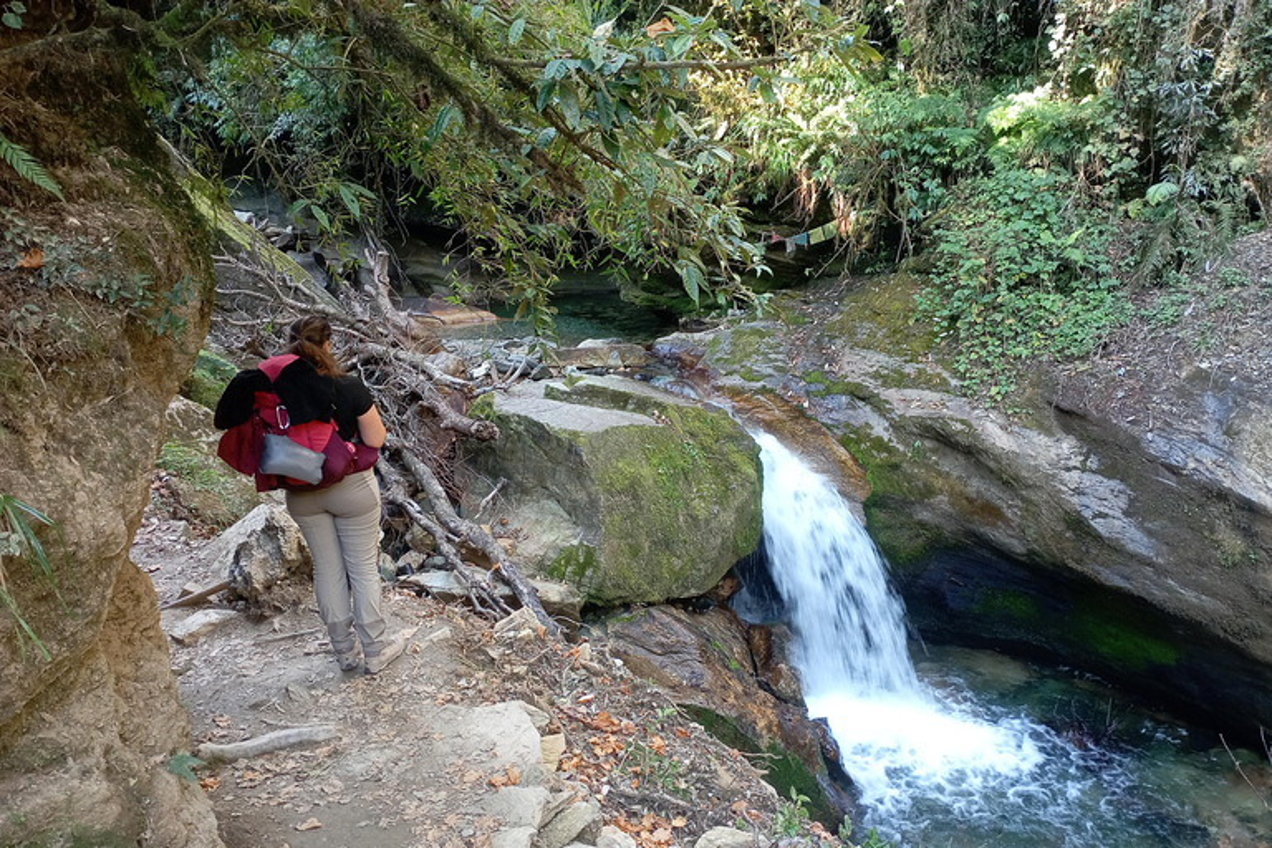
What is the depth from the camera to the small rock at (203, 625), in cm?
442.2
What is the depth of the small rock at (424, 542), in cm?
599.2
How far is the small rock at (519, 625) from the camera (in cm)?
487.1
